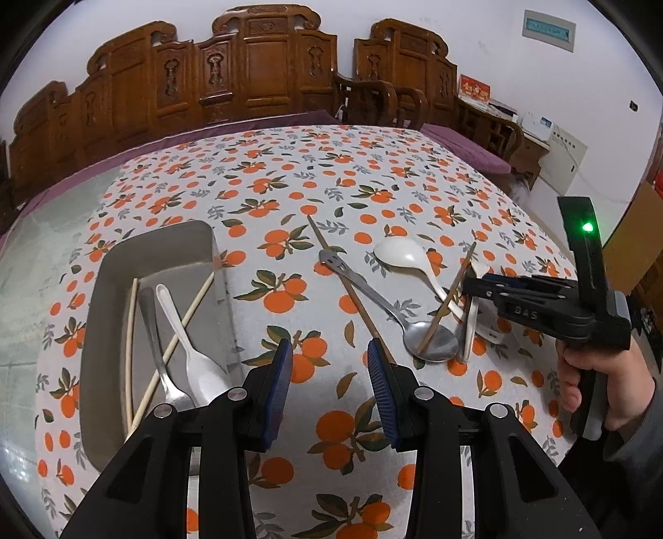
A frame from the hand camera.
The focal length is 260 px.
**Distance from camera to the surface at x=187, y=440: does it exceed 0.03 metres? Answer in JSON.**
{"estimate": true}

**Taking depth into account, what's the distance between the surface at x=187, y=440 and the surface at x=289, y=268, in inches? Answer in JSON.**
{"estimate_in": 8.0}

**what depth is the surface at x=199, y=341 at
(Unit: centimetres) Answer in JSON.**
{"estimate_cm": 19.1}

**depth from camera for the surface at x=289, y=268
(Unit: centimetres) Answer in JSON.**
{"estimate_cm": 25.4}

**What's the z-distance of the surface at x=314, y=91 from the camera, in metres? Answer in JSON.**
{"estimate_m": 0.996}

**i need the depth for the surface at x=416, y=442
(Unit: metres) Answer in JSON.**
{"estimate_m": 0.061}

